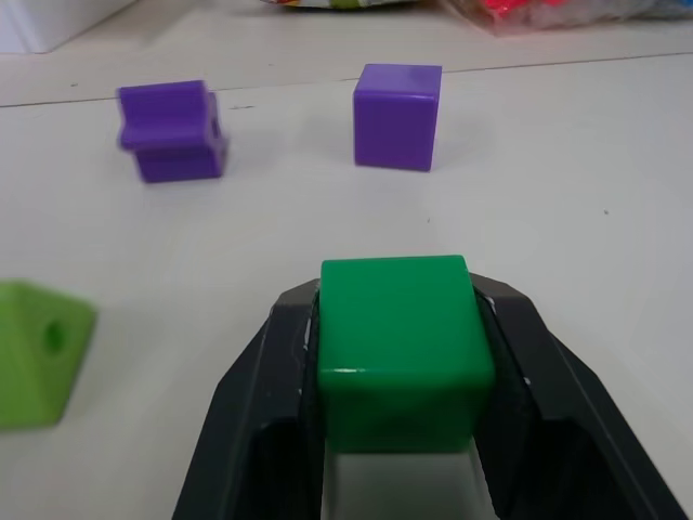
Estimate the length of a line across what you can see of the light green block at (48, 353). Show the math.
Physical size ≈ 2.9 cm
Endpoints: (48, 289), (48, 424)
Apparent size = 424 - 289 = 135 px
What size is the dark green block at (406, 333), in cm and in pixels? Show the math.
Physical size ≈ 3.8 cm
Endpoints: (406, 258), (406, 451)
Apparent size = 451 - 258 = 193 px
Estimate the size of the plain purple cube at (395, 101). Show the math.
Physical size ≈ 3.9 cm
Endpoints: (390, 167), (399, 65)
Apparent size = √((399 - 390)² + (167 - 65)²) = 102 px
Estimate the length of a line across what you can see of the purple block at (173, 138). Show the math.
Physical size ≈ 3.5 cm
Endpoints: (168, 84), (177, 180)
Apparent size = √((177 - 168)² + (180 - 84)²) = 96 px
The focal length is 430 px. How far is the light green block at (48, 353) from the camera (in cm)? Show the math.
Depth = focal length × physical size / apparent size = 430 × 2.9 / 135 = 9.2 cm
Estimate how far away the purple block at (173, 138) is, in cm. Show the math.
Depth = focal length × physical size / apparent size = 430 × 3.5 / 96 = 15.7 cm
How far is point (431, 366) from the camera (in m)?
0.067
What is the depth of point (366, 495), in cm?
7.9
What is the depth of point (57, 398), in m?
0.094
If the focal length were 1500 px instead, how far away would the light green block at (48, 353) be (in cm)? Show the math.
Depth = focal length × physical size / apparent size = 1500 × 2.9 / 135 = 32.2 cm
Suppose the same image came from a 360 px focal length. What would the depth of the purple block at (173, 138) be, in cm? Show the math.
Depth = focal length × physical size / apparent size = 360 × 3.5 / 96 = 13.1 cm
